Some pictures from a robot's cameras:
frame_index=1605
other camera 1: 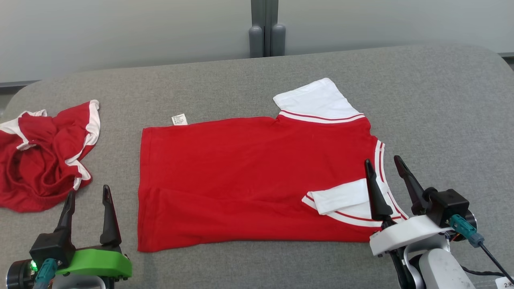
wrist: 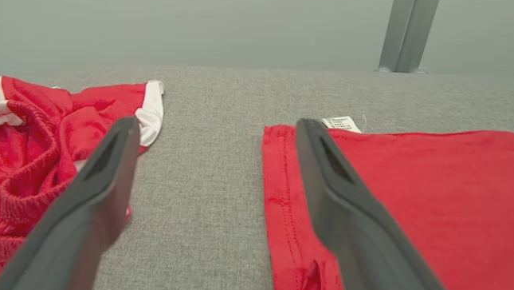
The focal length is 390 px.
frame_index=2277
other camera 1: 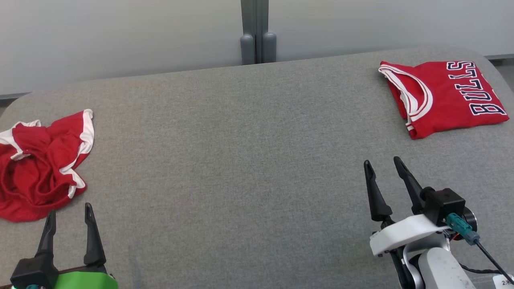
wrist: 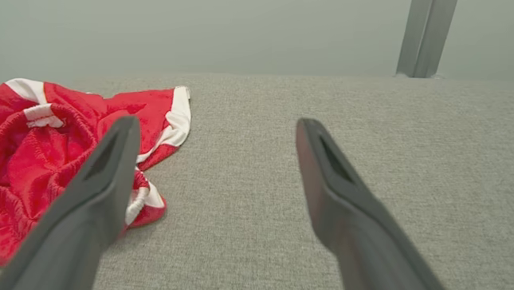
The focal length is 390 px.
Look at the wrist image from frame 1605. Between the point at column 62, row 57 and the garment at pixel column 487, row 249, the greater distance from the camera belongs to the point at column 62, row 57.
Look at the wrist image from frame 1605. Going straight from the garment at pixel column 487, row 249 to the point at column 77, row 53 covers 747 mm.
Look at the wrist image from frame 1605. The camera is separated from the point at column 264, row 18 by 716 mm.
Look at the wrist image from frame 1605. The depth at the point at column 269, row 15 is 712 mm.
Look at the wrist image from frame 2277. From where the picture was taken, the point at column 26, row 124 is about 292 mm away.
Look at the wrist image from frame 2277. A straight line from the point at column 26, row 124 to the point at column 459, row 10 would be 730 mm long.
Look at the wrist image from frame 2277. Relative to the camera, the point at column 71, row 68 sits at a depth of 793 mm.
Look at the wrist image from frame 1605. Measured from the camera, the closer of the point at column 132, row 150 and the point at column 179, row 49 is the point at column 132, row 150.
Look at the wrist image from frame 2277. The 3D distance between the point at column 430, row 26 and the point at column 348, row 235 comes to 760 mm.
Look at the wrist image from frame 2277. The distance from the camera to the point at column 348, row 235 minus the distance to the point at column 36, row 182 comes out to -174 mm.
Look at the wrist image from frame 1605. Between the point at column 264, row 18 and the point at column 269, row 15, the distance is 10 mm.
